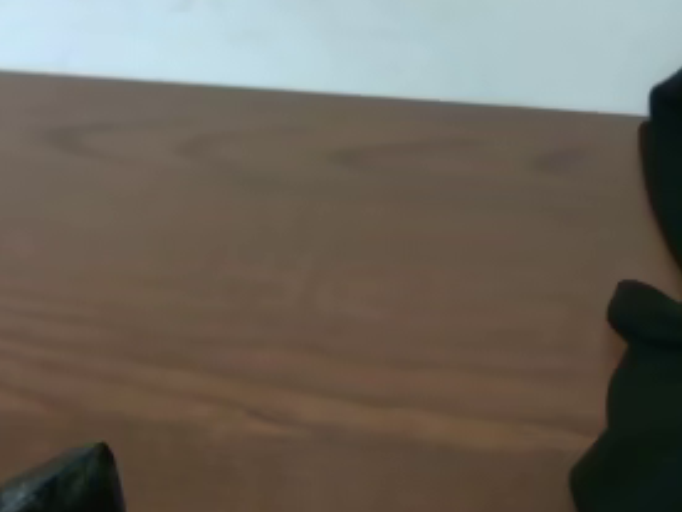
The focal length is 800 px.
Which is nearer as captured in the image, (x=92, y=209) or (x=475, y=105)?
(x=92, y=209)

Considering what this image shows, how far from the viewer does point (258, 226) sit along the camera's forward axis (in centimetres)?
47.5

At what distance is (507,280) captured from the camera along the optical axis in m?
0.414

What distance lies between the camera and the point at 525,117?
0.579m

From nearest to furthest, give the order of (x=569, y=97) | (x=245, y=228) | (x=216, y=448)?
(x=216, y=448) → (x=245, y=228) → (x=569, y=97)

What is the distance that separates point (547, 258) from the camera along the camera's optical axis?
42.8 centimetres

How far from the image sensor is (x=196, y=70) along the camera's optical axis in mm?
649

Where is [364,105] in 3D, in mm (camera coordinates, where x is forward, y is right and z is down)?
(609, 19, -114)

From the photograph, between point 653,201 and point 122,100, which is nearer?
point 653,201

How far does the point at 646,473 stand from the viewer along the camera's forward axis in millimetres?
279

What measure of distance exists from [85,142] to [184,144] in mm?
66

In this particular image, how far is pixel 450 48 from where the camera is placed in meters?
0.584

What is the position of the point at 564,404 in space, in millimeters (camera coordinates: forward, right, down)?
(336, 96, 64)

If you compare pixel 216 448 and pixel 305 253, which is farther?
pixel 305 253

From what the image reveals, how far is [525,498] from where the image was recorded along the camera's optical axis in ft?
0.979

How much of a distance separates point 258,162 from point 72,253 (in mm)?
132

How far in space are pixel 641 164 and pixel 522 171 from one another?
0.270 feet

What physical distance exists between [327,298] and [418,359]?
2.59 inches

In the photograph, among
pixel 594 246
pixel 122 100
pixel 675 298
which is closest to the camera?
pixel 675 298

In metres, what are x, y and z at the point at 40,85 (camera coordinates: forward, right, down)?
(0.669, -0.224, -0.132)

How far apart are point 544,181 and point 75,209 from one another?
0.919 ft

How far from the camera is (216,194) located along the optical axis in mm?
509

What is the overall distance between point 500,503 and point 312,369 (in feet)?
0.357
